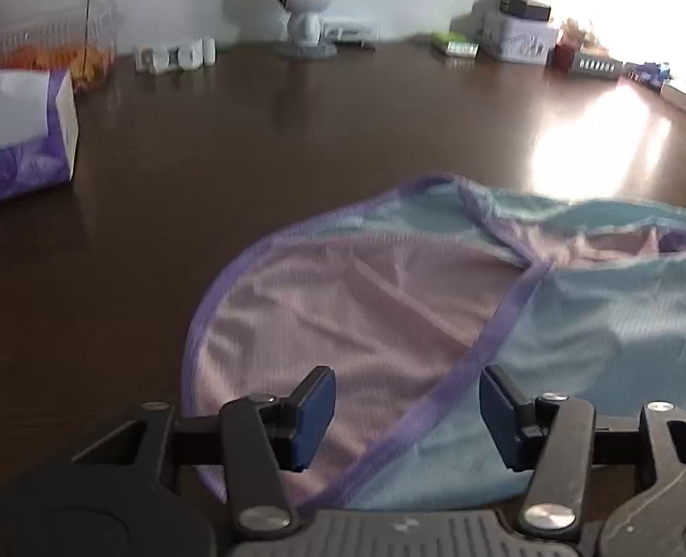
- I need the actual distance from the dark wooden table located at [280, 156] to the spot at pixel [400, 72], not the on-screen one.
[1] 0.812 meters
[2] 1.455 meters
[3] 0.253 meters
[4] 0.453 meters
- [3]
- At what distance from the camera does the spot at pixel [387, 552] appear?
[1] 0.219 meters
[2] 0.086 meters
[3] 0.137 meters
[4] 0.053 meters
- [4]
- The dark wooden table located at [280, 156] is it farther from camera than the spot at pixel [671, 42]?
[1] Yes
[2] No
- [2]
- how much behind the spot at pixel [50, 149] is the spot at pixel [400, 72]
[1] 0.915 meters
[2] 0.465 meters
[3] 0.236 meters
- [3]
